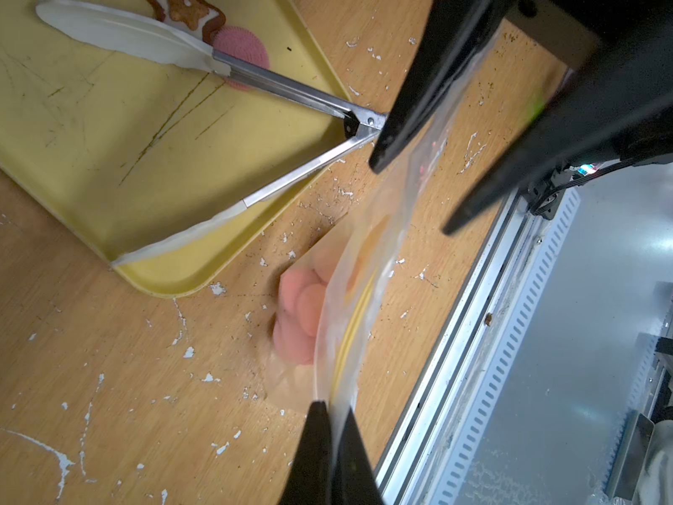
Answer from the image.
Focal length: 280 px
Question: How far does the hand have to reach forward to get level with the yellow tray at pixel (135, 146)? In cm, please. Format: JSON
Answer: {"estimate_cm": 14.5}

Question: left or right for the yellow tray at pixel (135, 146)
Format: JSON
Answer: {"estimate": "left"}

